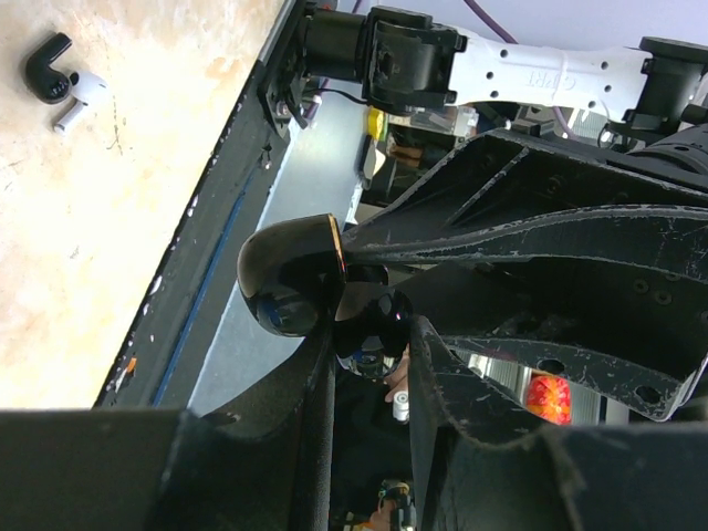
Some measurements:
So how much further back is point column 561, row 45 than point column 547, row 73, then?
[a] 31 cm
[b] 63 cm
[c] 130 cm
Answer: a
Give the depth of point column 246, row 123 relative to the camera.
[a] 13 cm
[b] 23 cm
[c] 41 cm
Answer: c
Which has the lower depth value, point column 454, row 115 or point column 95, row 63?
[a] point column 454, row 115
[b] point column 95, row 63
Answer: b
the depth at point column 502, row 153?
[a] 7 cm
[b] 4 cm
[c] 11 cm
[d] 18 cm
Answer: d
